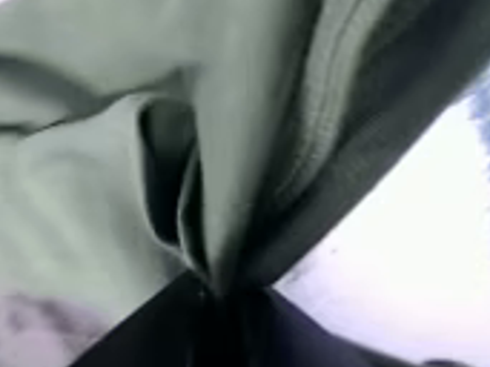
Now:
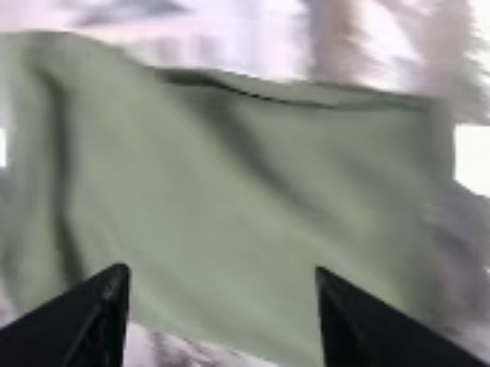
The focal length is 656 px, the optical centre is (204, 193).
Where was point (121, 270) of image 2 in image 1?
on the gripper
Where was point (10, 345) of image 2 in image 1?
on the gripper
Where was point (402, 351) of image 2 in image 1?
on the gripper
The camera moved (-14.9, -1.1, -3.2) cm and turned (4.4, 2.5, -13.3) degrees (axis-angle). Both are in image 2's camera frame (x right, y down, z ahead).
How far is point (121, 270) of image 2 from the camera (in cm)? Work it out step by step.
Same point in image 1: it moves with the camera, so can't triangulate
Depth ≈ 18.9 cm
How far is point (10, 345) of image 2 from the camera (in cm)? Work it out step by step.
Same point in image 1: it moves with the camera, so can't triangulate
Depth ≈ 13.7 cm
